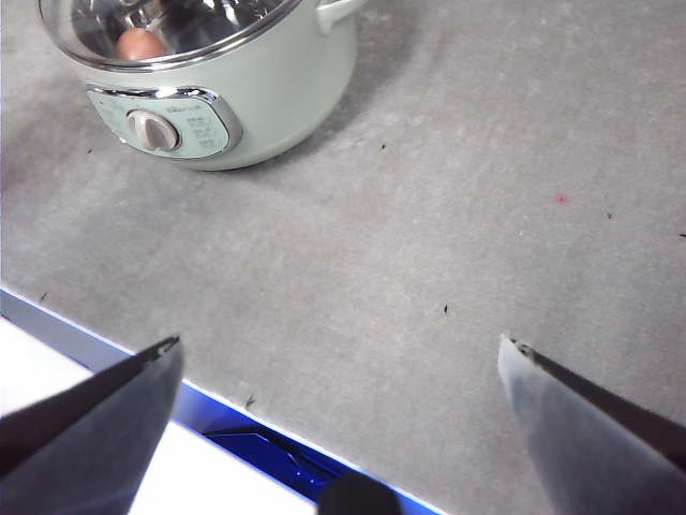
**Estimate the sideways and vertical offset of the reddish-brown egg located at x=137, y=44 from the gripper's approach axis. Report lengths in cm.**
Go 18.2 cm to the left and 9.1 cm up.

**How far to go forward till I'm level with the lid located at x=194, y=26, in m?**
Close to 0.390 m.

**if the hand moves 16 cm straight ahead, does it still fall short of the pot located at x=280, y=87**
yes

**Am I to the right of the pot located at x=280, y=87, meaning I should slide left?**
yes

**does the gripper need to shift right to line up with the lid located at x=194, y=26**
no

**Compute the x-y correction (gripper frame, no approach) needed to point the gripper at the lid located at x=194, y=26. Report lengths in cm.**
Aligning the claw with the lid located at x=194, y=26 in the gripper frame takes 14.7 cm to the left and 10.9 cm up.

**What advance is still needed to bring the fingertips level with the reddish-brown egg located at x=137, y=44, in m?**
Roughly 0.337 m ahead of the tips.

